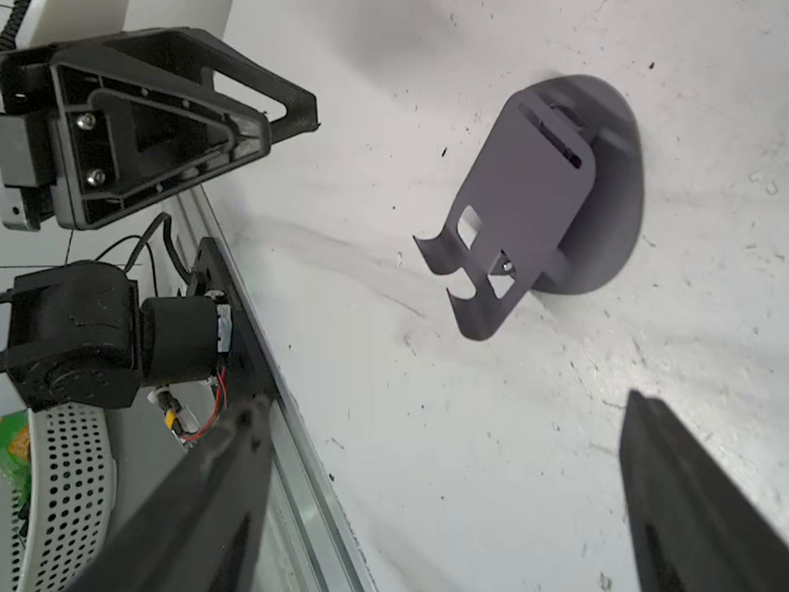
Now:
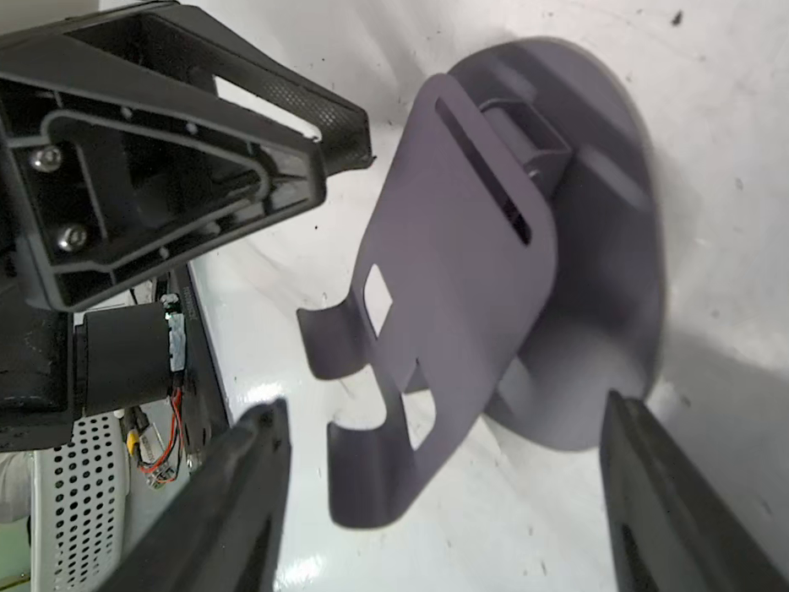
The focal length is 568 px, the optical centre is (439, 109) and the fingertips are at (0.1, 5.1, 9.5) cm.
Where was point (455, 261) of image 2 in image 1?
[530, 186]
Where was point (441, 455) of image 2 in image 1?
[514, 301]
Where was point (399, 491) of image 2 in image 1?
[492, 322]
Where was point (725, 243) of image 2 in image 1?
[671, 166]
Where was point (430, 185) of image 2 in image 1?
[514, 149]
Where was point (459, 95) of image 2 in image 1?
[536, 100]
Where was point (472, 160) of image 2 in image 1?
[543, 132]
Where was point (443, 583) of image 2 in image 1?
[498, 409]
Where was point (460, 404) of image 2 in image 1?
[530, 267]
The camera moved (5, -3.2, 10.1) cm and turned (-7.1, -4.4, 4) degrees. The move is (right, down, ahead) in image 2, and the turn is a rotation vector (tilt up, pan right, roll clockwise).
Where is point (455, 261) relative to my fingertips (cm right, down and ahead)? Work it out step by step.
In image 1: (530, 186)
Lens distortion: small
Without the rotation = (530, 186) rotated by (7.1, 4.4, -4) degrees = (577, 108)
Shift in y = 108 - 261 = -153 px
Pixels from centre = 108 - 109 = -1 px
Depth = (focal length * move down - pixels from centre * move ahead) / shift = (568 * (-3.2) - (-1) * 10.1) / (-153) = (-1817.6 - (-10.1)) / (-153) = -1807.5 / (-153) = 11.8 cm
Right of the camera ≈ 0.3 cm
Down from the camera ≈ 2.9 cm
From the fingertips = (right, down, depth) - fingertips = (0.3, 2.9, 11.8) - (0.1, 5.1, 9.5) = (0.2, -2.2, 2.3) cm
Between the fingers? no
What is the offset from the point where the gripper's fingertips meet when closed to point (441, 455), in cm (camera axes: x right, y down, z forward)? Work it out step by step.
In image 1: (514, 301)
Lens distortion: small
Without the rotation = (514, 301) rotated by (7.1, 4.4, -4) degrees = (566, 220)
Shift in y = 220 - 455 = -235 px
Pixels from centre = 220 - 109 = 111 px
Depth = (focal length * move down - pixels from centre * move ahead) / shift = (568 * (-3.2) - 111 * 10.1) / (-235) = (-1817.6 - 1121.1) / (-235) = -2938.7 / (-235) = 12.5 cm
Right of the camera ≈ 0.0 cm
Down from the camera ≈ 7.1 cm
From the fingertips = (right, down, depth) - fingertips = (0.0, 7.1, 12.5) - (0.1, 5.1, 9.5) = (-0.1, 2.0, 3.0) cm
Between the fingers? no
